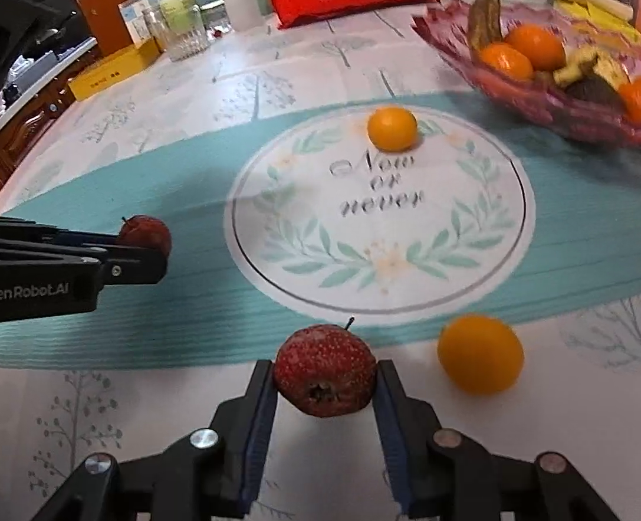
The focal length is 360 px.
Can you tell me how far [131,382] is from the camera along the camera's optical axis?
0.170 m

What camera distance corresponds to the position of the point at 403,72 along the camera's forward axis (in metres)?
0.331

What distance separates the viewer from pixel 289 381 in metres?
0.106

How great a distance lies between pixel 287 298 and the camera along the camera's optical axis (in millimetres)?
185

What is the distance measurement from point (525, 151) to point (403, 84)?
0.470 feet

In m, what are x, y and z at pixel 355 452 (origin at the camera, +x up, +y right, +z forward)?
(-0.078, 0.014, 0.133)

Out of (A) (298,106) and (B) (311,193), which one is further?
(A) (298,106)

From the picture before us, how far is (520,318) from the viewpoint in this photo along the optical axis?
154 millimetres

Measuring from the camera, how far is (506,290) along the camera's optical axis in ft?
0.539

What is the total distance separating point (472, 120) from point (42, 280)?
296 millimetres

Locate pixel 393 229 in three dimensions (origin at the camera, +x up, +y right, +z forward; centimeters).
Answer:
(1.8, 4.1, 20.2)

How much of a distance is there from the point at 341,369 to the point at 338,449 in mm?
56

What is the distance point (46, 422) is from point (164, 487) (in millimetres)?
184

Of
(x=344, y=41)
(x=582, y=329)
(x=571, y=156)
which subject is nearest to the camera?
(x=582, y=329)

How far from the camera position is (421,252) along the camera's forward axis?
188mm

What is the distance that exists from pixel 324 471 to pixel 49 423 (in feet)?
0.570

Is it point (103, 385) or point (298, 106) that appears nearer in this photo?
point (103, 385)

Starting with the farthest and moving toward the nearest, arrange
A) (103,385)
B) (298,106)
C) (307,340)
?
(298,106) → (103,385) → (307,340)

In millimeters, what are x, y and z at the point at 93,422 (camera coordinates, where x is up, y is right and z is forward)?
(-89, -127, 157)

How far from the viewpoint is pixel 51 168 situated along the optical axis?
387 millimetres

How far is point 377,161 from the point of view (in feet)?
0.794

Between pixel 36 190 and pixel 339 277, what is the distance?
42.9 cm

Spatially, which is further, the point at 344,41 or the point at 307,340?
the point at 344,41
